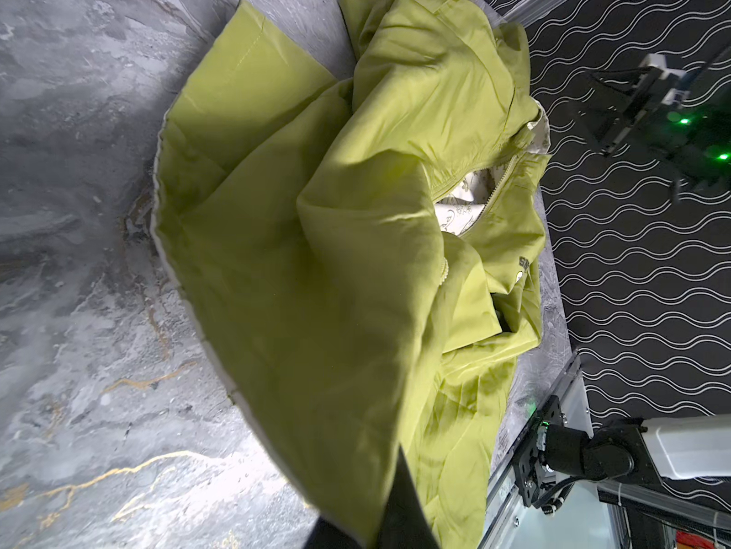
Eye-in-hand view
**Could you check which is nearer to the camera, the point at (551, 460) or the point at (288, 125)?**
The point at (288, 125)

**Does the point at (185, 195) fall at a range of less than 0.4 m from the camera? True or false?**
True

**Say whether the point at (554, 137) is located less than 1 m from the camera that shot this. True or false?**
True

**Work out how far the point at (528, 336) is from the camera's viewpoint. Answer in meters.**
~0.360 m

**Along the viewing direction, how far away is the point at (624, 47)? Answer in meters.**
~0.552 m

